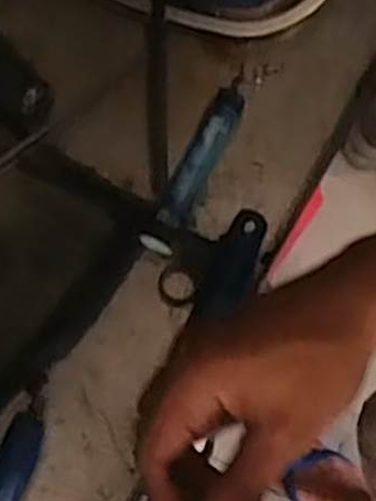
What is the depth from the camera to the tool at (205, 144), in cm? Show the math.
Opposite edges: (238, 77), (168, 227)
True span across the line of sight ~ 11.1 cm
Apparent span = sqrt((238 - 168)**2 + (227 - 77)**2) = 166 px
Focal length ~ 800 px
Distance = focal length * true span / apparent span = 800 * 11.1 / 166 = 53.5 cm
